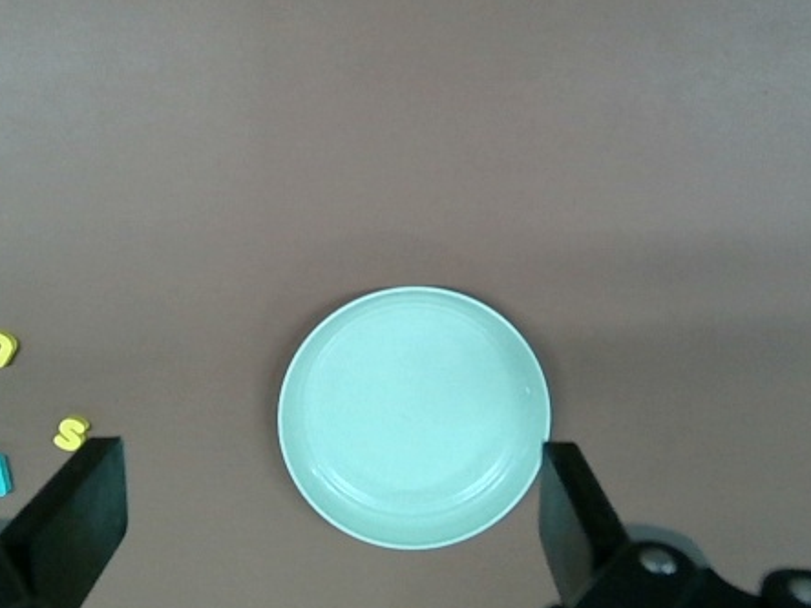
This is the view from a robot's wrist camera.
Input: Is the blue plate's width under 0.31 meters? Answer in JSON.
Output: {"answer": true}
Input: distance from camera to the blue plate in m? Answer in JSON.
Output: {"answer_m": 0.535}
